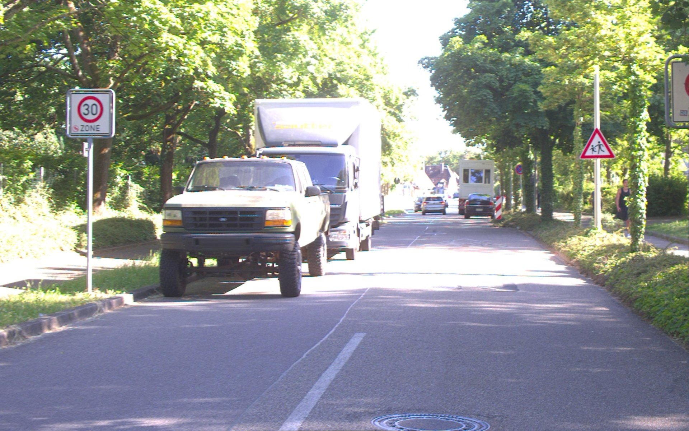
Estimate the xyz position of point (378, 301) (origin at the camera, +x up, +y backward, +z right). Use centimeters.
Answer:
(-124, -1712, 50)

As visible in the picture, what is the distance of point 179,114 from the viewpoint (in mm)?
40633

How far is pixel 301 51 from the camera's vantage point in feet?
107

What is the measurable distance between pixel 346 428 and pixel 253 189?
11.0 metres

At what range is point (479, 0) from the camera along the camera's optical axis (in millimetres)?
47409

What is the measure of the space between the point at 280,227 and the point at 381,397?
8555 mm

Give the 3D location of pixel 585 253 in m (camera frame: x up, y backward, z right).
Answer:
(-0.91, -26.91, 5.32)

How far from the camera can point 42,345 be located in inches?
489

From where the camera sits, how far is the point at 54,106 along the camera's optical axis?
34864mm

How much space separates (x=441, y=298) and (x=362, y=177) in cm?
1056

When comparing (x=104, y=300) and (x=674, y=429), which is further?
(x=104, y=300)

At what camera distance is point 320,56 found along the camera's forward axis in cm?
3259

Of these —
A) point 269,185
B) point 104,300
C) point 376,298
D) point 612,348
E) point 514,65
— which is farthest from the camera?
point 514,65

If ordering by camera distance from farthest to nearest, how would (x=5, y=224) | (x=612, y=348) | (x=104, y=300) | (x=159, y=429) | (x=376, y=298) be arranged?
(x=5, y=224)
(x=376, y=298)
(x=104, y=300)
(x=612, y=348)
(x=159, y=429)

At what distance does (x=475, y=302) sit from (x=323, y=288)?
3014 millimetres

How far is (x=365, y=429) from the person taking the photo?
784 cm

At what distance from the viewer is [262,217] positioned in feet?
57.8

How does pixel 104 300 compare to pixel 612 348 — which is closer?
pixel 612 348

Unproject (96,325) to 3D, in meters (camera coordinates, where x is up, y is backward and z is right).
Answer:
(-1.31, -14.19, -2.84)

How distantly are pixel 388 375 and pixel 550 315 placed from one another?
590 cm

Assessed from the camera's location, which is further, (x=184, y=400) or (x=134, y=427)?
(x=184, y=400)

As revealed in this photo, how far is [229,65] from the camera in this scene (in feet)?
106

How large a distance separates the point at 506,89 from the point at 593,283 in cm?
2547
